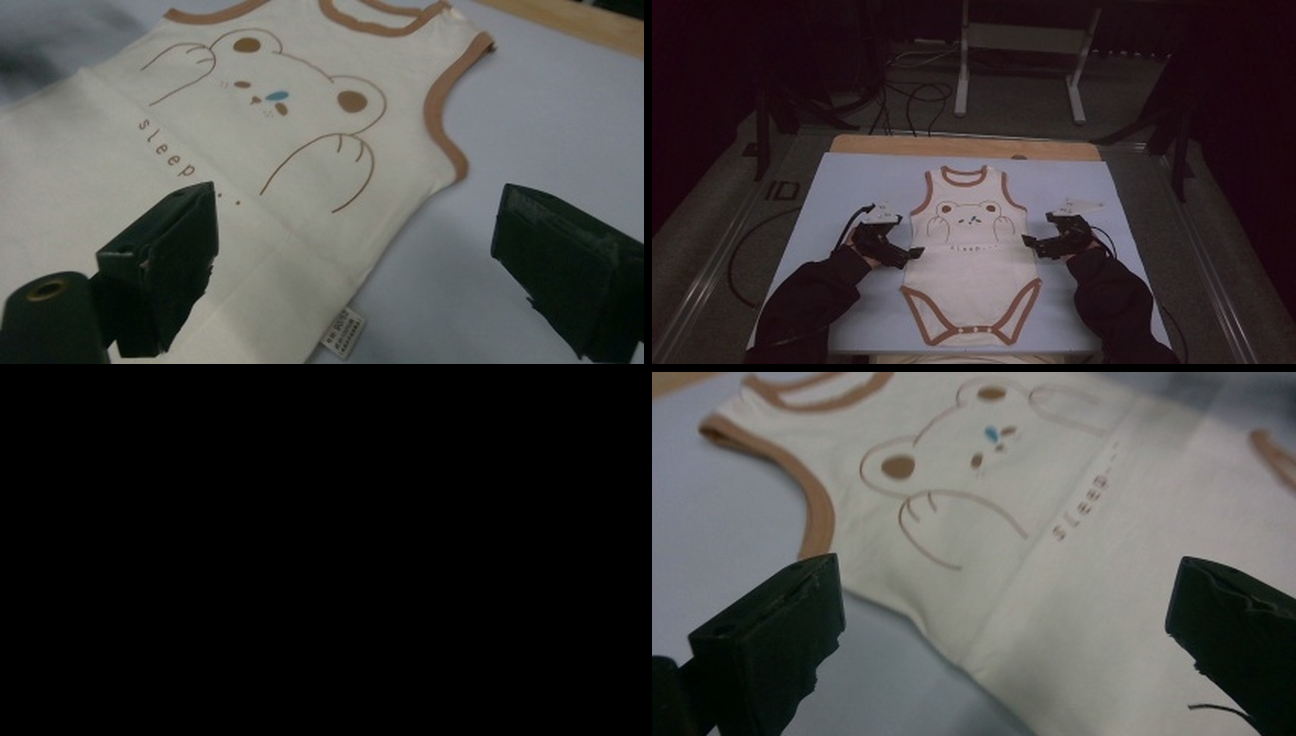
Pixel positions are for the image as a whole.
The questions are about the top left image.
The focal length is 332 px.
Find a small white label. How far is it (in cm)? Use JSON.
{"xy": [344, 333], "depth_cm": 14.4}
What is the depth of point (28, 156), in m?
0.215
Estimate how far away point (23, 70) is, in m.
0.272
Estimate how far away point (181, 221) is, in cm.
7.3
